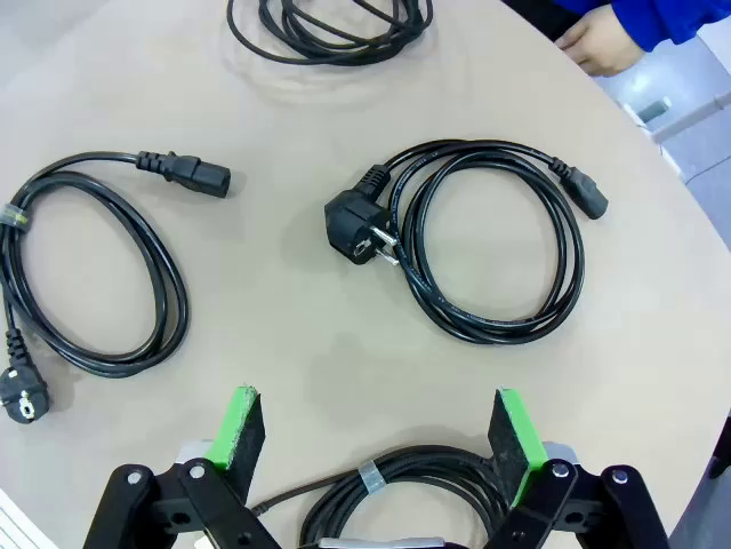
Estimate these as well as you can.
The estimated distance from point (438, 33) to the round plug at (353, 223) is 0.20 m.
The Euclidean distance from point (197, 227) to point (323, 329) measures 0.10 m.
The estimated depth of the round plug at (353, 223) from the camera is 0.23 m.
The camera is separated from point (438, 33) by 0.29 m.
The distance from point (179, 249) to point (327, 492) is 0.18 m.
Going straight from point (305, 528) to point (213, 386) covers 0.11 m.
The image puts point (323, 329) at a depth of 0.25 m.
